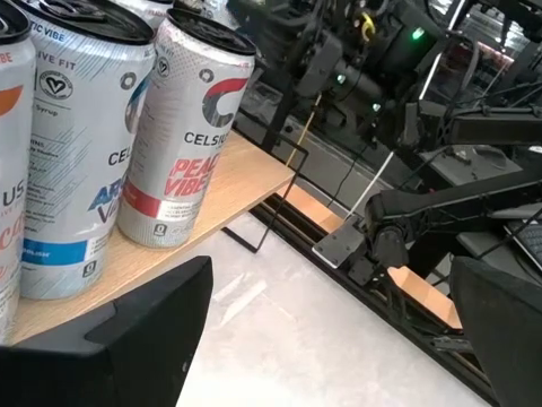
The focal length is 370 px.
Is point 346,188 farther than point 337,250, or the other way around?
point 346,188

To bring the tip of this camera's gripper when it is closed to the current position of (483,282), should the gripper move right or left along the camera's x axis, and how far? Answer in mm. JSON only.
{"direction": "right", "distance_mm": 34}

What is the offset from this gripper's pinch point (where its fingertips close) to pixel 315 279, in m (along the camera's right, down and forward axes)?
(0.052, 0.097, 0.448)

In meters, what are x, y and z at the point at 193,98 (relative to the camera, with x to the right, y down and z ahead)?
(-0.043, -0.059, 0.209)

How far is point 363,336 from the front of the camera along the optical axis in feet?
1.641

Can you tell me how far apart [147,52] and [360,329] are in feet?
1.517

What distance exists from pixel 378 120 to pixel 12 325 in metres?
0.379

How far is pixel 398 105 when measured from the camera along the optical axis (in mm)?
410

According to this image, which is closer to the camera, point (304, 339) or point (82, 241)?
point (82, 241)

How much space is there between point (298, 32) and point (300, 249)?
349 millimetres

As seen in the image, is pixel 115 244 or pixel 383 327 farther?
pixel 383 327

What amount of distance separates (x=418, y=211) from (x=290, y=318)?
0.219 m

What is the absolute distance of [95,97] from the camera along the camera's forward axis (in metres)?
0.150

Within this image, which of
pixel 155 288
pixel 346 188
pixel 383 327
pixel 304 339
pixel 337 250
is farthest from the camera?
pixel 346 188

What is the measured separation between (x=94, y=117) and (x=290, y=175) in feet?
1.062

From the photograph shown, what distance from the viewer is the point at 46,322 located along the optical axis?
0.206m

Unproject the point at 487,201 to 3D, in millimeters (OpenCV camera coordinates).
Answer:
(283, -2, 458)

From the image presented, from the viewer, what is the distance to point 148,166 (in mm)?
238

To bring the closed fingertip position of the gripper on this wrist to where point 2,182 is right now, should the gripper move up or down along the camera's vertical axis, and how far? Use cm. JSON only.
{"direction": "up", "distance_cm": 2.7}

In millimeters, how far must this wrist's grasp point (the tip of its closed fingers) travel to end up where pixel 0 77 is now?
110

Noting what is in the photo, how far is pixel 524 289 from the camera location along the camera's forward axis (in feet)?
0.250

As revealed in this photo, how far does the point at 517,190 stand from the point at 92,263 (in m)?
0.478

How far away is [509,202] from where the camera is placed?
0.453m

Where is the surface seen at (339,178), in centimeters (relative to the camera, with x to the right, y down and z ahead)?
(55.2, -20.3, 291.0)

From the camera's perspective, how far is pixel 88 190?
17.7 centimetres

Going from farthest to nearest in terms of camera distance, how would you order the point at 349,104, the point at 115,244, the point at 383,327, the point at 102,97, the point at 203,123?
the point at 383,327 → the point at 349,104 → the point at 115,244 → the point at 203,123 → the point at 102,97

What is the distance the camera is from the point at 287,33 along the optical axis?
1.105 feet
